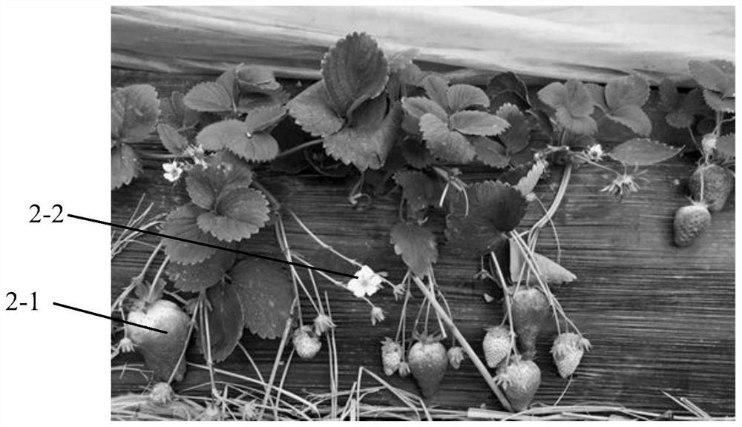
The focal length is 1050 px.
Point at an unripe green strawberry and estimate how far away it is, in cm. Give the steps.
Pixel: (159, 342)
Edge pixels: (150, 304), (176, 380)
Apparent size = sqrt((176 - 150)**2 + (380 - 304)**2) = 80 px
True size ~ 5.0 cm
Distance from the camera = focal length * true size / apparent size = 1050 * 5.0 / 80 = 65.6 cm
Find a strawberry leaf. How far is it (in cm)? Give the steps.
Pixel: (354, 72)
Edge pixels: (340, 116), (366, 34)
Apparent size = sqrt((366 - 340)**2 + (116 - 34)**2) = 86 px
True size ~ 5.1 cm
Distance from the camera = focal length * true size / apparent size = 1050 * 5.1 / 86 = 62.3 cm
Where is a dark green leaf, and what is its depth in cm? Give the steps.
Pixel: (263, 296)
Edge pixels: (253, 258), (275, 337)
Apparent size = sqrt((275 - 253)**2 + (337 - 258)**2) = 82 px
True size ~ 5.1 cm
Distance from the camera = focal length * true size / apparent size = 1050 * 5.1 / 82 = 65.3 cm
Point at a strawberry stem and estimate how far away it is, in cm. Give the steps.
Pixel: (463, 343)
Edge pixels: (415, 276), (512, 410)
Apparent size = sqrt((512 - 415)**2 + (410 - 276)**2) = 165 px
True size ~ 10.3 cm
Distance from the camera = focal length * true size / apparent size = 1050 * 10.3 / 165 = 65.5 cm
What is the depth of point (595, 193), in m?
0.68
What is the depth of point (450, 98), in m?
0.64
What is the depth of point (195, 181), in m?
0.63
